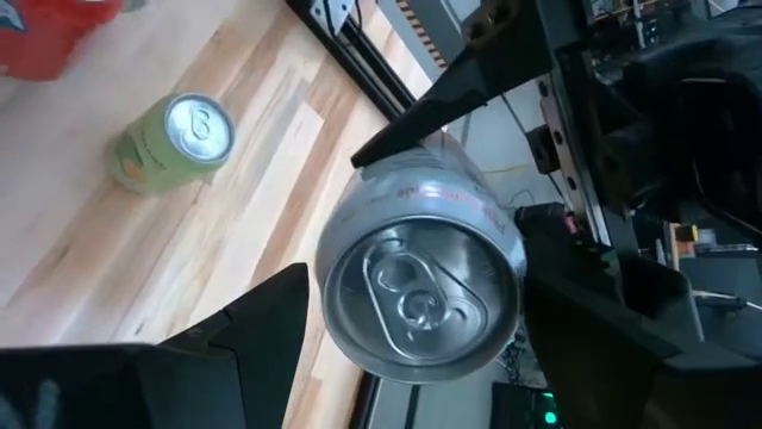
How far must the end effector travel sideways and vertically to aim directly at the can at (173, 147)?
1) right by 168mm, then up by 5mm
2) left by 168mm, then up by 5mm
2) left by 168mm, then up by 5mm
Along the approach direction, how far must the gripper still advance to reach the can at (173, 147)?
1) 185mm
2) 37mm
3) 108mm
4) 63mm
1) 185mm
